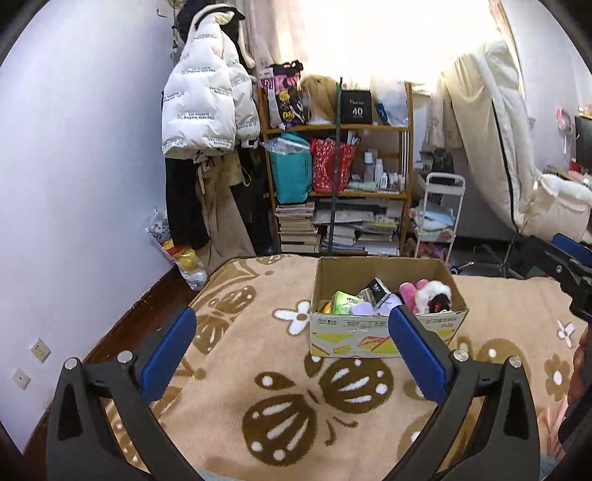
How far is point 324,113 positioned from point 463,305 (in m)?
0.958

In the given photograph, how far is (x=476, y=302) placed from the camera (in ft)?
1.256

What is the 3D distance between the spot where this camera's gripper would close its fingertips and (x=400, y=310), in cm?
6.1

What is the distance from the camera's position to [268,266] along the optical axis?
60.7 centimetres

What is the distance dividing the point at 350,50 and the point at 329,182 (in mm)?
715

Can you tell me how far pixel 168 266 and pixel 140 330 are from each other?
42.1cm

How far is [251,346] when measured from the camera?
37.0cm

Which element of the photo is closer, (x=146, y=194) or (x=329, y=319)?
(x=329, y=319)

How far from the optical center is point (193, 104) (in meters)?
0.633

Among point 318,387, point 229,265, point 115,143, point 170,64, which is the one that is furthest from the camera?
point 170,64

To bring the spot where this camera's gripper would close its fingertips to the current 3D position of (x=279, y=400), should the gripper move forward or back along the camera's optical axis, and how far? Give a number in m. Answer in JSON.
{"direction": "forward", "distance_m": 0.146}

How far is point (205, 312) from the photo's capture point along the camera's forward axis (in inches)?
18.28

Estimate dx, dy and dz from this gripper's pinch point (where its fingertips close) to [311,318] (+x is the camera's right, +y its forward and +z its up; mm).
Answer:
(26, 162, -68)

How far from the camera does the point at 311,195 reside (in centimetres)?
108.3

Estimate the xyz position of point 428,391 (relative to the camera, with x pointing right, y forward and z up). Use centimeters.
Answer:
(5.1, 6.0, -5.6)

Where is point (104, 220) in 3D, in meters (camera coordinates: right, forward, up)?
(-0.863, 0.782, 0.093)

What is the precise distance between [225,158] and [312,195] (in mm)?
459

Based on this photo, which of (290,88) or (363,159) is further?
(363,159)

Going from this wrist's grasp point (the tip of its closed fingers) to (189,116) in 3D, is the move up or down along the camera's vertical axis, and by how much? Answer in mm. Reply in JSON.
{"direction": "up", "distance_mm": 460}

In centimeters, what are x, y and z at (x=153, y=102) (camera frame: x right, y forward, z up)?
(-75.2, 89.2, 74.9)

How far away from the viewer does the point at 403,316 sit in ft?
0.305

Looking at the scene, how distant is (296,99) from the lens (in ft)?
3.004

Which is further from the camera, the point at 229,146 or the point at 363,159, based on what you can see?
the point at 363,159

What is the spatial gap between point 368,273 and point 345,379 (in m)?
0.194

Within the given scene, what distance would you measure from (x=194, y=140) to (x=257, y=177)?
57.6 centimetres

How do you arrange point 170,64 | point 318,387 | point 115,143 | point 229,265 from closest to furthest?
point 318,387 < point 229,265 < point 115,143 < point 170,64

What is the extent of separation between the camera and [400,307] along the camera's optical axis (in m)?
0.099
